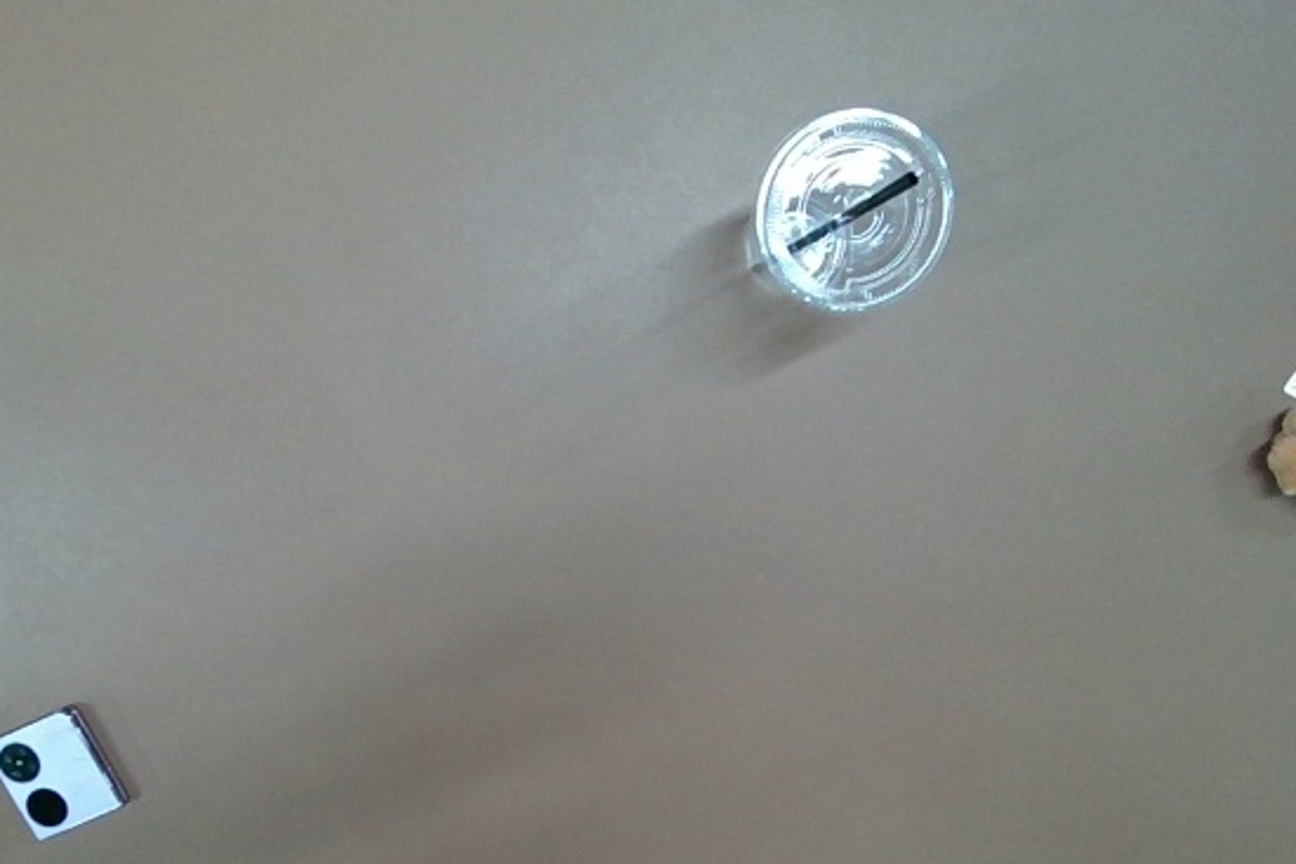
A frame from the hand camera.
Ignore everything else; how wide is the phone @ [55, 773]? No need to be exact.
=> 8 cm
